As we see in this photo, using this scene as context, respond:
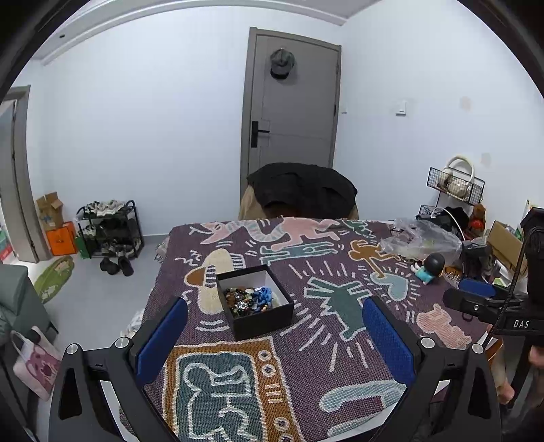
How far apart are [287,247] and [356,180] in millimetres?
1271

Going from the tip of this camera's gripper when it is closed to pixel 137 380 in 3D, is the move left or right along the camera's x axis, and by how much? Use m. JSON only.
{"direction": "left", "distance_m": 0.046}

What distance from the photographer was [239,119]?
5.071 feet

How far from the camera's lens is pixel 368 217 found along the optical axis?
1478 mm

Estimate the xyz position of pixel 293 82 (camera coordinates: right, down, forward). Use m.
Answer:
(0.172, -1.346, 1.458)

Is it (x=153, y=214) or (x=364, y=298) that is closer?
(x=364, y=298)

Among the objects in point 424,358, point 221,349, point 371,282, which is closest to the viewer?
point 424,358

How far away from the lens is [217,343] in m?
0.30

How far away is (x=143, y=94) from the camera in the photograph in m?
1.20

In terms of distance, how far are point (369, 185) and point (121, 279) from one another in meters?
2.09

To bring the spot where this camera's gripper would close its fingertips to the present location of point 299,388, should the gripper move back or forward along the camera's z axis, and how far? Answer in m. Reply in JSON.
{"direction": "forward", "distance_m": 0.108}

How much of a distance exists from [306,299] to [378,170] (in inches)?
49.58

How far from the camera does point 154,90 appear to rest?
1.22 meters

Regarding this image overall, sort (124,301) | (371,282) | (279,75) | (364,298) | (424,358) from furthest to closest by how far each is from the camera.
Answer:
(279,75) > (124,301) > (371,282) > (364,298) > (424,358)

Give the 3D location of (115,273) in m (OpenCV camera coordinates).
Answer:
(-1.350, 0.316, 1.396)

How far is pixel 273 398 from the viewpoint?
0.22m

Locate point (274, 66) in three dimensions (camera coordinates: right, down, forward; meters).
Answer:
(0.005, -1.385, 1.296)

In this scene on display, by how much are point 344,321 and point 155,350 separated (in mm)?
360

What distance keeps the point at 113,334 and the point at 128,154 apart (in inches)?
56.76

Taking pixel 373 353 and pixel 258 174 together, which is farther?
pixel 258 174

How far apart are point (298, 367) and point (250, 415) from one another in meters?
0.11

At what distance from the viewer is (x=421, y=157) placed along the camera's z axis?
2.969 ft

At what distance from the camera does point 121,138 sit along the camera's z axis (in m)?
1.32

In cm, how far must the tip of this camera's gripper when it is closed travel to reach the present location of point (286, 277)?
34.3

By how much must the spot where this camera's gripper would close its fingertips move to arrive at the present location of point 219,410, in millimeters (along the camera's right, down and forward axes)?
(-72, 195, 69)

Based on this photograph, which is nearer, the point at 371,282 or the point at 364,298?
the point at 364,298

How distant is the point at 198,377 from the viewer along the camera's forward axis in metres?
0.24
